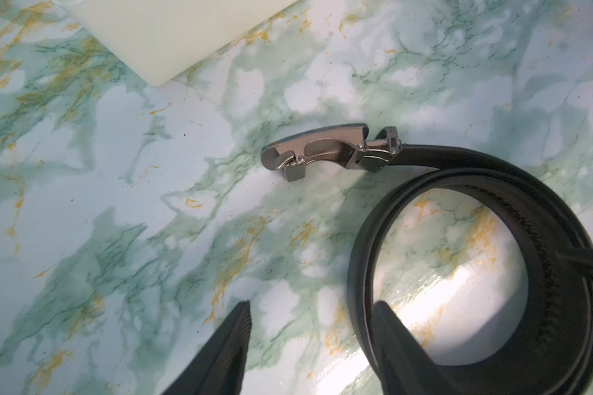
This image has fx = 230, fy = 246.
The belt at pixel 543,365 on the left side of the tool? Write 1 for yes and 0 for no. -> 0
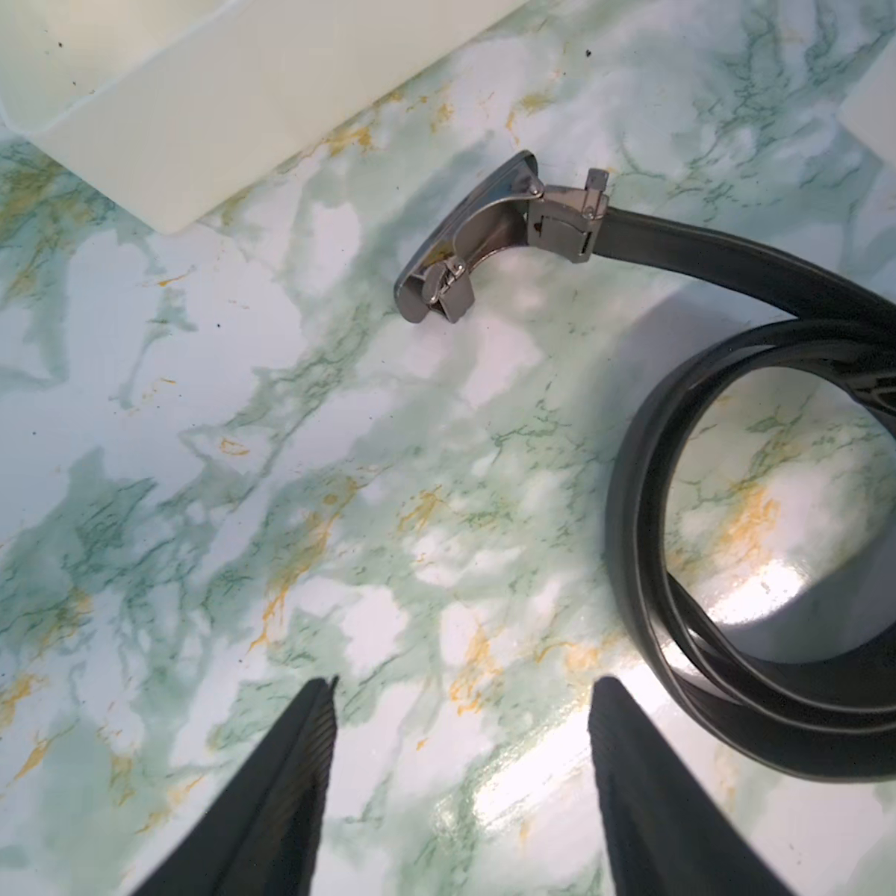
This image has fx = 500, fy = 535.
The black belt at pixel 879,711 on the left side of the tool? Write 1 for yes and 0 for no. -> 0
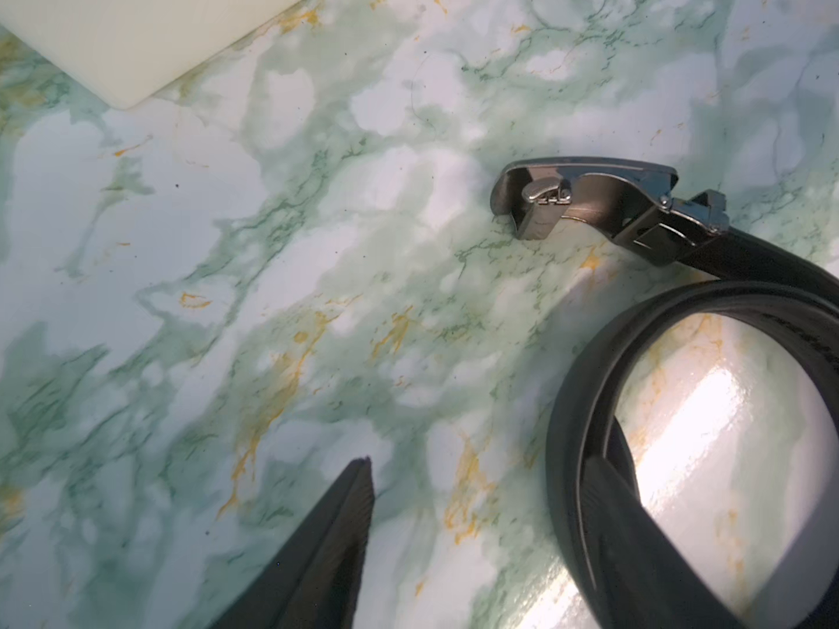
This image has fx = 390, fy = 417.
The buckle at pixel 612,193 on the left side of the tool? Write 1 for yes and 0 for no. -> 0
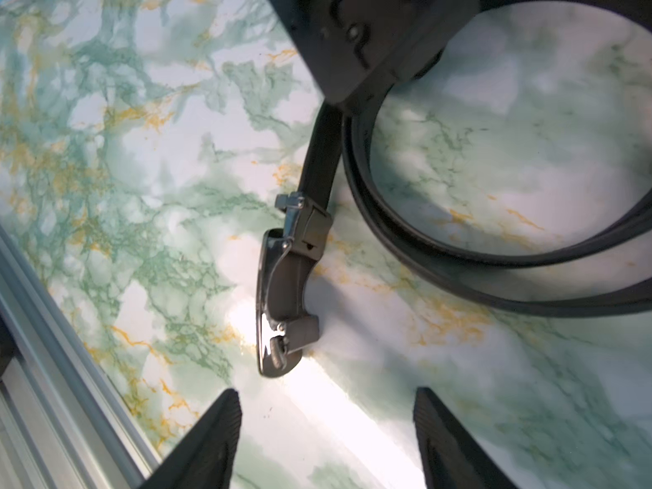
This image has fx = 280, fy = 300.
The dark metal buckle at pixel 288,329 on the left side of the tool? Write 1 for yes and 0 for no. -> 1
